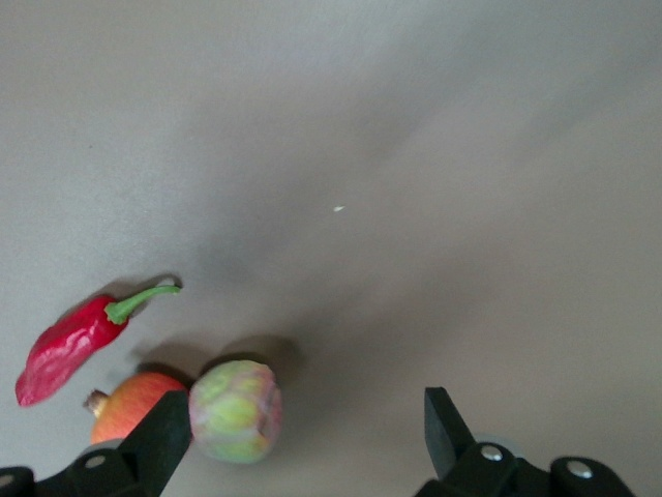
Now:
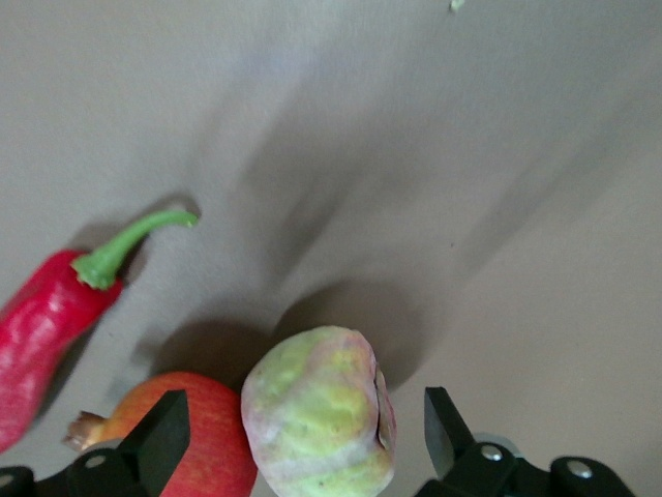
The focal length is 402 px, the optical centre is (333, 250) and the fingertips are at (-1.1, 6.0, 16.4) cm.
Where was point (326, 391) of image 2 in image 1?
[236, 401]
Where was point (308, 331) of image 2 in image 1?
[236, 362]
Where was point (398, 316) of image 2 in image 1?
[293, 358]
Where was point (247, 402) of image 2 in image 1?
[193, 399]
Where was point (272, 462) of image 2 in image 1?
[202, 434]
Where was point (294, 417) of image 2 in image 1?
[216, 412]
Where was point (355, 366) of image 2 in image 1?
[255, 389]
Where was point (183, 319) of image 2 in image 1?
[162, 340]
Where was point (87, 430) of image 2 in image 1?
[97, 400]
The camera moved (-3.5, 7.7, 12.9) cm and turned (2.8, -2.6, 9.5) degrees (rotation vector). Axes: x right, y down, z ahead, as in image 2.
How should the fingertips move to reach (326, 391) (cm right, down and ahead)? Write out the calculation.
Match in image 1: (236, 401)
Lens distortion: small
With the camera's turn undone = (236, 401) rotated by (-2.8, 2.6, -9.5) degrees = (281, 435)
Parallax in x = 281 - 326 = -45 px
Pixels from centre = 281 - 333 = -52 px
Depth = (focal length * move right - pixels from centre * move ahead) / parallax = (402 * (-3.5) - (-52) * 12.9) / (-45) = (-1407 - (-670.8)) / (-45) = -736.2 / (-45) = 16.4 cm
Right of the camera = (x - centre x) * depth / focal length = (326 - 333) * 16.4 / 402 = -0.3 cm
Down from the camera = (y - centre y) * depth / focal length = (391 - 250) * 16.4 / 402 = 5.8 cm
From the fingertips = (right, down, depth) - fingertips = (-0.3, 5.8, 16.4) - (-1.1, 6.0, 16.4) = (0.8, -0.2, 0.0) cm
Would the fingertips close on that exact spot? yes
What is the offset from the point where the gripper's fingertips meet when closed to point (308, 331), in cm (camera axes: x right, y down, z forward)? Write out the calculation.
Match in image 1: (236, 362)
Lens distortion: small
With the camera's turn undone = (236, 362) rotated by (-2.8, 2.6, -9.5) degrees = (275, 395)
Parallax in y = 395 - 331 = 64 px
Pixels from centre = 395 - 250 = 145 px
Depth = (focal length * move down - pixels from centre * move ahead) / parallax = (402 * 7.7 - 145 * 12.9) / 64 = (3095.4 - 1870.5) / 64 = 1224.9 / 64 = 19.1 cm
Right of the camera = (x - centre x) * depth / focal length = (308 - 333) * 19.1 / 402 = -1.2 cm
Down from the camera = (y - centre y) * depth / focal length = (331 - 250) * 19.1 / 402 = 3.8 cm
From the fingertips = (right, down, depth) - fingertips = (-1.2, 3.8, 19.1) - (-1.1, 6.0, 16.4) = (-0.1, -2.2, 2.7) cm
Would the fingertips close on that exact spot? no
